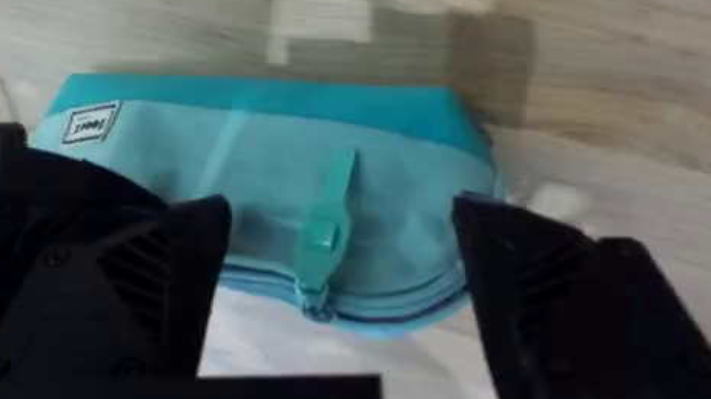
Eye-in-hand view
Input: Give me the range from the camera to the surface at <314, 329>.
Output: 36.1 centimeters
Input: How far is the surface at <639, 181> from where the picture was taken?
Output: 23.9 centimeters
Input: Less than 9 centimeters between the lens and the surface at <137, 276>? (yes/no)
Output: No
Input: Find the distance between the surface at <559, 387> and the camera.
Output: 10.9 centimeters
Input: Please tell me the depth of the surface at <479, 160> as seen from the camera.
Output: 22.3 centimeters
